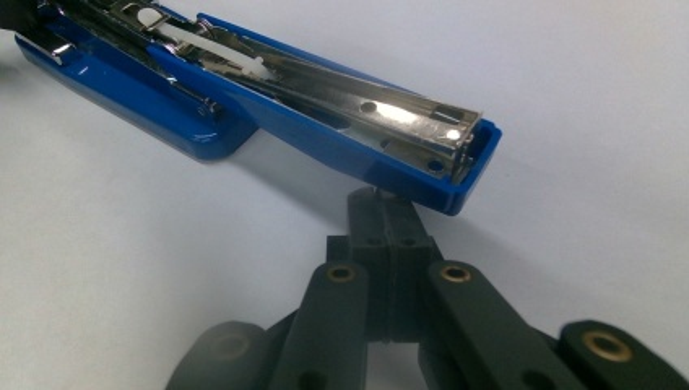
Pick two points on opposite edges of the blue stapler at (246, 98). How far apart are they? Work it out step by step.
Physical size ≈ 4.3 cm
Endpoints: (226, 154), (268, 38)
Size in pixels = √((268 − 226)² + (154 − 38)²) = 123 px
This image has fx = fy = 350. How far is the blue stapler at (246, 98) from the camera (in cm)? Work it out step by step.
Distance = focal length × physical size ÷ size in pixels = 350 × 4.3 ÷ 123 = 12.2 cm
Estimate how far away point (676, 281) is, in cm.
10.3
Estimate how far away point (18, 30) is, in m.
0.15
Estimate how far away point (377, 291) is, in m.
0.07
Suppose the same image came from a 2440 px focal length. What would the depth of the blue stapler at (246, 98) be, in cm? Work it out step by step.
Distance = focal length × physical size ÷ size in pixels = 2440 × 4.3 ÷ 123 = 85.3 cm
